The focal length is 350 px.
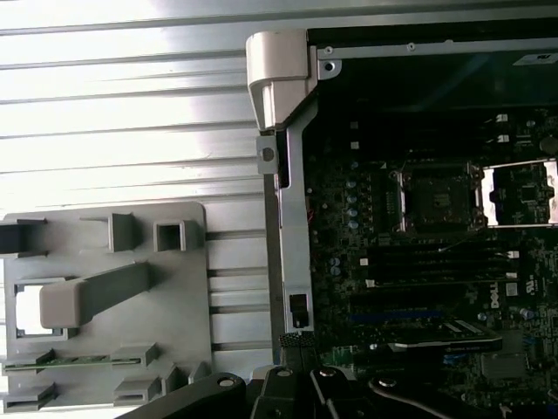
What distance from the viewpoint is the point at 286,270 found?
203 mm

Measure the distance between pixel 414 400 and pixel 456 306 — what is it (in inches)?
11.72

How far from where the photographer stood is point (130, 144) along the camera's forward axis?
378 millimetres

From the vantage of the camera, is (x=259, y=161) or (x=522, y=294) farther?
(x=522, y=294)

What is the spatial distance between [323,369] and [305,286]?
0.286 feet

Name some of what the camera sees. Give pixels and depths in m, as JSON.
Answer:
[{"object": "cpu", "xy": [25, 309], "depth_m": 0.351}, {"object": "socket", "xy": [437, 197], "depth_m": 0.351}]

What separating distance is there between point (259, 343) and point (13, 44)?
0.43 meters

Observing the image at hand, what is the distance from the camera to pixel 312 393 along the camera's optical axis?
107 mm

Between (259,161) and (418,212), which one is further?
(418,212)

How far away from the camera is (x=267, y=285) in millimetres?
372

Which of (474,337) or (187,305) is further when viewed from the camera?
(187,305)

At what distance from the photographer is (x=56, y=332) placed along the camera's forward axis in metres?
0.35

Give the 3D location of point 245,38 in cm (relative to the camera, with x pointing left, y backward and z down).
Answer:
(3.5, -38.0, -19.2)

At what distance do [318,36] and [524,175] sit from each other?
281 mm

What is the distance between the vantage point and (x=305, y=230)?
0.665 ft

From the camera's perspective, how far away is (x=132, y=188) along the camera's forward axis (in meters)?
0.38

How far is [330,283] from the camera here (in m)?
0.35

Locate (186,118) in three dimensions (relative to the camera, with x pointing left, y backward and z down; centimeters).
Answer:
(10.0, -37.8, -10.4)
